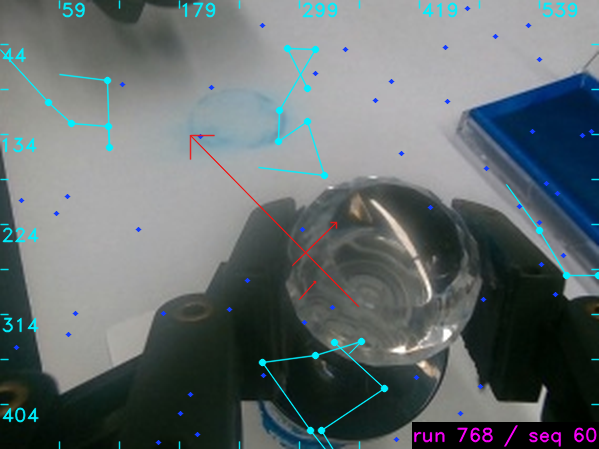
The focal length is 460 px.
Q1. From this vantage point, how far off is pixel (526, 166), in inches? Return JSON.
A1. {"value_in": 7.9}

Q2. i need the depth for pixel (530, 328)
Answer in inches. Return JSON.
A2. {"value_in": 2.8}

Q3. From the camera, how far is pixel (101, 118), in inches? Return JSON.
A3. {"value_in": 9.2}

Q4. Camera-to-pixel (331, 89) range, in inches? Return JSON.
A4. {"value_in": 9.9}

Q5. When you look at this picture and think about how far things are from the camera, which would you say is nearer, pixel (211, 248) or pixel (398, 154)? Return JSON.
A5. {"value": "pixel (211, 248)"}

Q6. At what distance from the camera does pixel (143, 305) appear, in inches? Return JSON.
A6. {"value_in": 6.9}

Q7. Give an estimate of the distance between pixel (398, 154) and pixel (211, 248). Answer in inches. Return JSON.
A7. {"value_in": 4.0}

